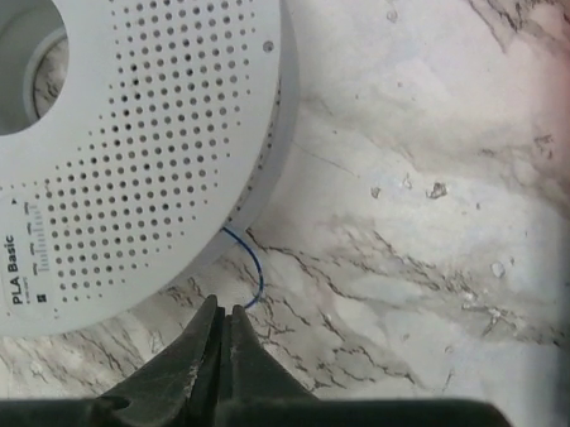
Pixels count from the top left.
Seen from the camera, the point at x=281, y=233 lies at a depth of 22 centimeters.
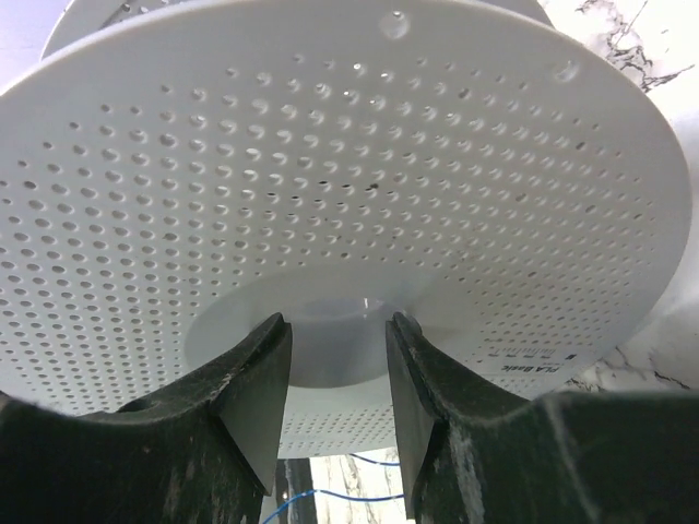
Seen from the camera, the point at x=232, y=296 lies at a depth of 12 centimeters.
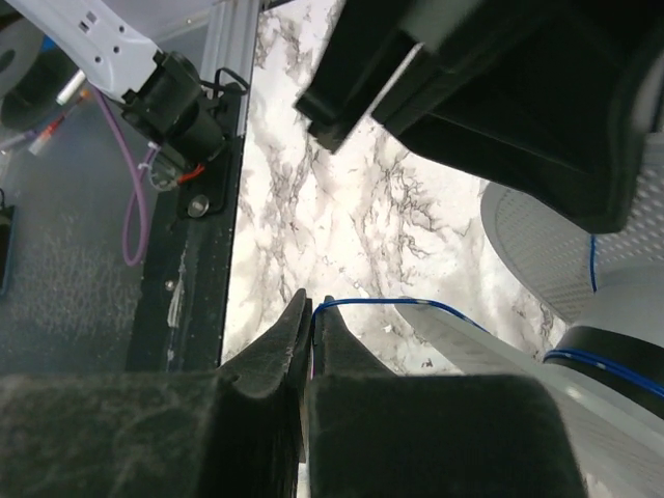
Seen from the camera, the point at x=58, y=50 lies at a depth of 71 centimeters.
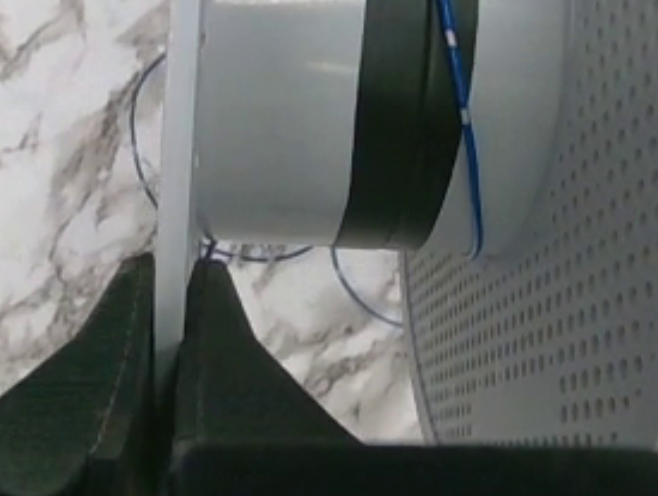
Seen from the camera, the point at x=125, y=466 lies at a depth of 7 centimeters.
